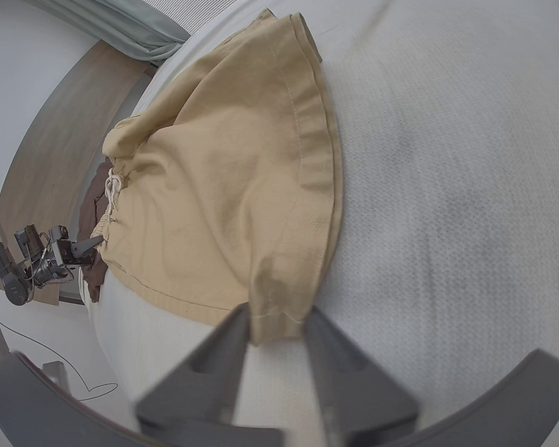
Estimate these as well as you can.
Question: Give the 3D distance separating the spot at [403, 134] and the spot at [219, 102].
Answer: 12.7 cm

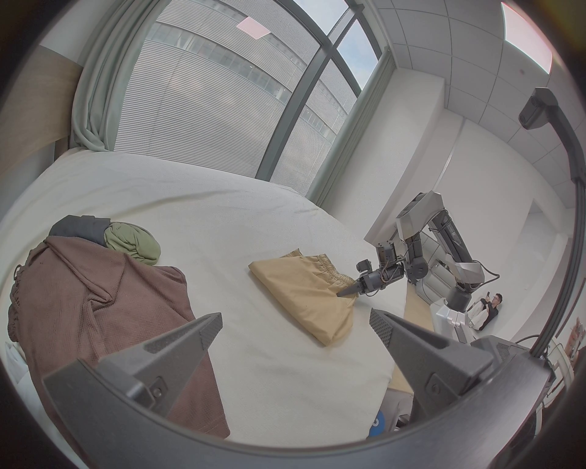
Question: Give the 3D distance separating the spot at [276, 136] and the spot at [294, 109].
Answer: 31.3 cm

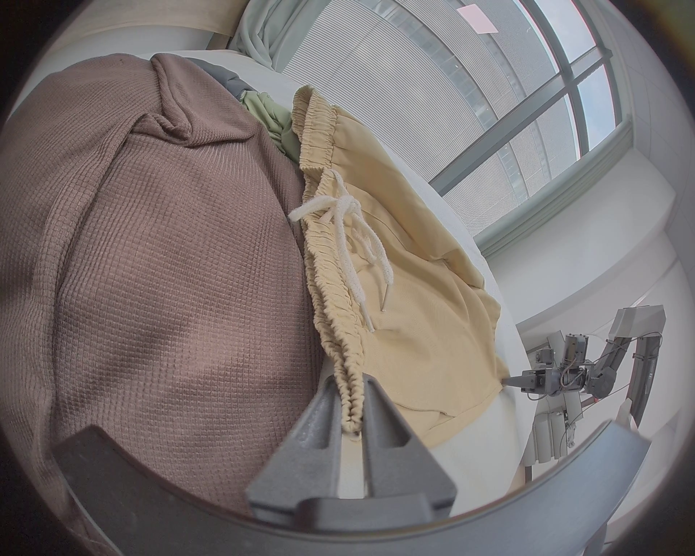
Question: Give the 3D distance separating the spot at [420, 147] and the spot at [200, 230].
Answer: 147.9 cm

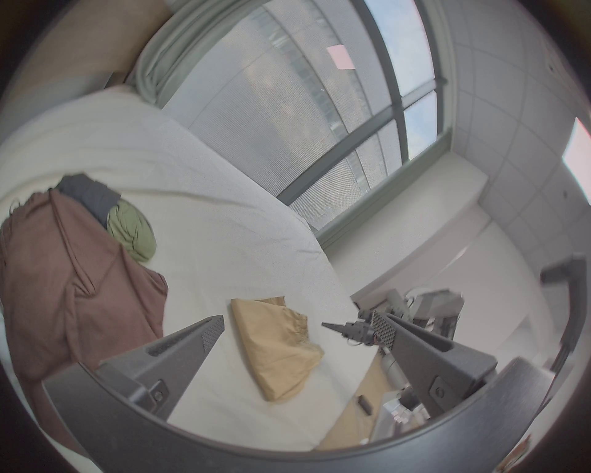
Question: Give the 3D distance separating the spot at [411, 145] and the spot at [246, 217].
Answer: 226.5 cm

